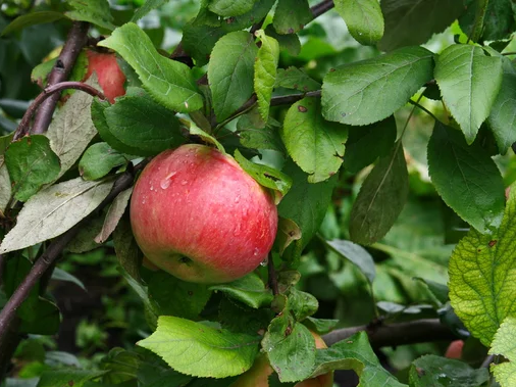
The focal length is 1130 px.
Prompt: Test: the ripe red apple near (202, 215) width greater than 6 in? Return a boolean.
Response: false

Prompt: Can you tell how far the ripe red apple near (202, 215) is from the camera? Use inches.
Response: I'd say 23.2 in.

Prompt: Estimate the true distance between the ripe red apple near (202, 215) and the green leaf near (201, 348). Use inches.
Response: I get 2.7 in.

